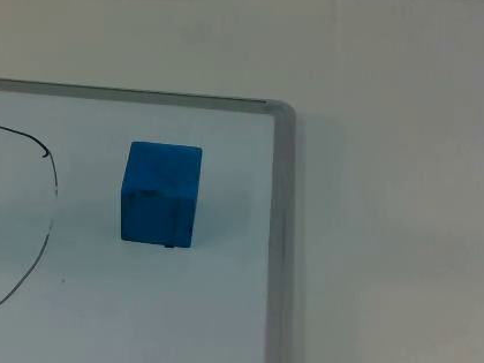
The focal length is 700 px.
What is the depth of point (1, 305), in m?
0.458
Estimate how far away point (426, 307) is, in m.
0.459
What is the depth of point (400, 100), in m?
0.600
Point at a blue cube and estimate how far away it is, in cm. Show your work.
Position in the image: (163, 194)
Edges: (153, 243), (165, 145)
Span in the image = √((165 − 153)² + (243 − 145)²) = 99 px
True span ≈ 6.8 cm
Depth = focal length × true span ÷ span in the image = 700 × 6.8 ÷ 99 = 48.1 cm
